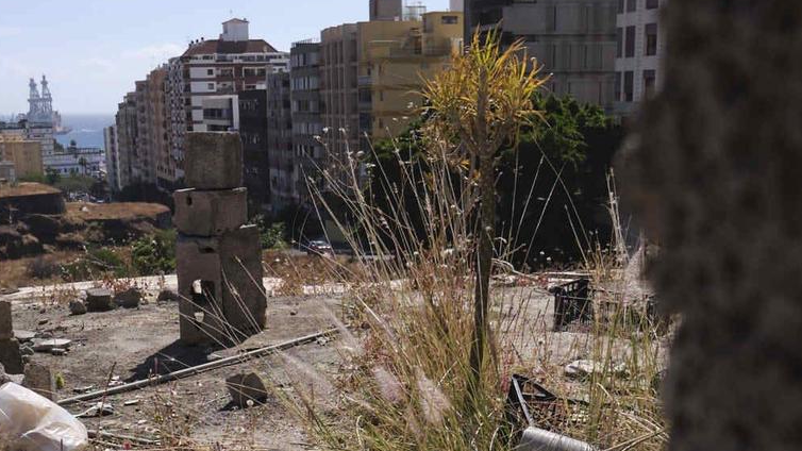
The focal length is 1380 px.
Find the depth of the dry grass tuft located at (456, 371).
roughly 431.1 cm
